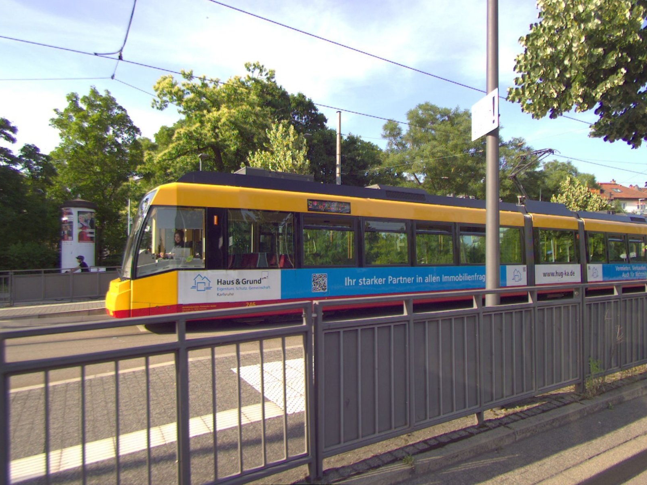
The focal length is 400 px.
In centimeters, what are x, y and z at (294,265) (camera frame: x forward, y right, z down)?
(907, -67, 50)

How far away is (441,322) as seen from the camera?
9.10 metres

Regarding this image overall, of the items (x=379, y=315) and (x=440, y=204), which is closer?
(x=379, y=315)

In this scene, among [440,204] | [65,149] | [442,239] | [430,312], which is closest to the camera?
[430,312]

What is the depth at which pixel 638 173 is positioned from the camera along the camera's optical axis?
5.22 m

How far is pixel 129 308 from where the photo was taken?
7.59 meters

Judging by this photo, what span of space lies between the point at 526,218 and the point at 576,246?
321 cm

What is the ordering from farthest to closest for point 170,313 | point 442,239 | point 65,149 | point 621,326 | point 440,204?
point 65,149 → point 442,239 → point 440,204 → point 170,313 → point 621,326

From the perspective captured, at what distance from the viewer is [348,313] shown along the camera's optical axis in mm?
10499

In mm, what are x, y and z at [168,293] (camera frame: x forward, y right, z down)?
(7774, -3081, 973)

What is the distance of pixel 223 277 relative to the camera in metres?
8.26

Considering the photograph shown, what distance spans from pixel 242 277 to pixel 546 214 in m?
11.7

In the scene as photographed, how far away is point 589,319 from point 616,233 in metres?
21.3

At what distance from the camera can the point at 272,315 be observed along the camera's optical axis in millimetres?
9046

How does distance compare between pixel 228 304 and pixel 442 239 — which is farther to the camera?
pixel 442 239

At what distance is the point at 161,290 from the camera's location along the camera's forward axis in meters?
7.76

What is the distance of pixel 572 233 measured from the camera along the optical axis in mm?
15512

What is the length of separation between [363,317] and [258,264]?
2.97 metres

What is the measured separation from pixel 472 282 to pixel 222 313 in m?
7.88

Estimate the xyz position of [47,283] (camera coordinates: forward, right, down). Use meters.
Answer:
(11.21, -7.99, 1.15)

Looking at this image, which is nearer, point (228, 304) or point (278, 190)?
point (228, 304)

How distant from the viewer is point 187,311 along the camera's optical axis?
7913 millimetres

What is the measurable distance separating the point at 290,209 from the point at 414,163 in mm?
22560
